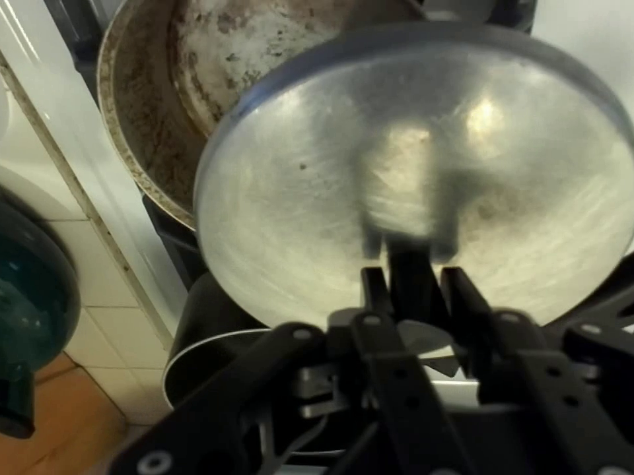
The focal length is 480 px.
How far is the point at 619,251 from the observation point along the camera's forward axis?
0.16 metres

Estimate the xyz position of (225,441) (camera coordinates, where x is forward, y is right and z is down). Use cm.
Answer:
(8.7, -1.6, 3.7)

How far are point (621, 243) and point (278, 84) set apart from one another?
4.91 inches

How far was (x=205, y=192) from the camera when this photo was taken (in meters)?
0.16

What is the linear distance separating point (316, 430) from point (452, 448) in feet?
0.18

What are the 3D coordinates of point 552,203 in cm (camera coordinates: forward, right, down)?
(14.8, 7.3, -1.0)

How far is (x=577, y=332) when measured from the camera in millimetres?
118

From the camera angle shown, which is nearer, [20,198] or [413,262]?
[413,262]

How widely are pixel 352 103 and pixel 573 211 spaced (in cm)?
7.9

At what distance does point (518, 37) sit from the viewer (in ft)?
0.40

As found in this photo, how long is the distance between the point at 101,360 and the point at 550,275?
0.52 m

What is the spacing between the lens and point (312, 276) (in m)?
0.18

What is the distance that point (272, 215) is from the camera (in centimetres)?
15.9

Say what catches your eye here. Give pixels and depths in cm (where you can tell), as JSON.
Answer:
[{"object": "black pot", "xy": [199, 343]}, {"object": "domed silver lid", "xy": [298, 197], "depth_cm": 15.3}]

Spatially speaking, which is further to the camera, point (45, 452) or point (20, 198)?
point (45, 452)

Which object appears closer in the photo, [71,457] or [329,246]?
[329,246]

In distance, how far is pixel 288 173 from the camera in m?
0.15

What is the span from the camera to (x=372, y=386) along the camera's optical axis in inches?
3.74
